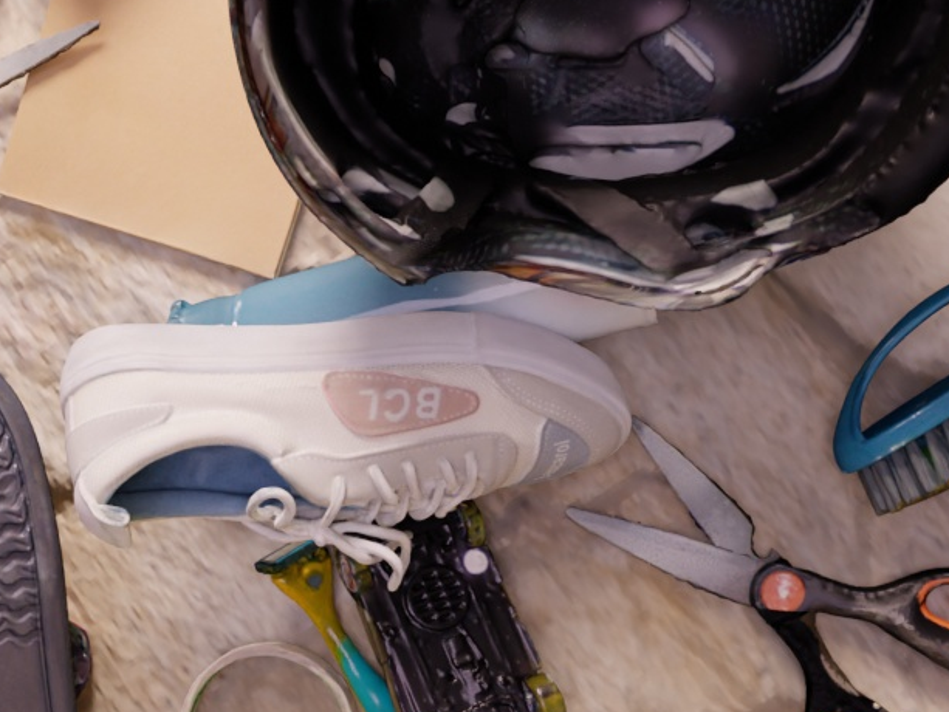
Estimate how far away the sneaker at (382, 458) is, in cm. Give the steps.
Edges: (68, 459), (630, 433)
True size across the view ≈ 22.8 cm
Size in the image = √((630 − 68)² + (459 − 433)²) = 563 px
Focal length ≈ 1420 px
Distance = focal length × true size ÷ size in the image = 1420 × 22.8 ÷ 563 = 57.5 cm
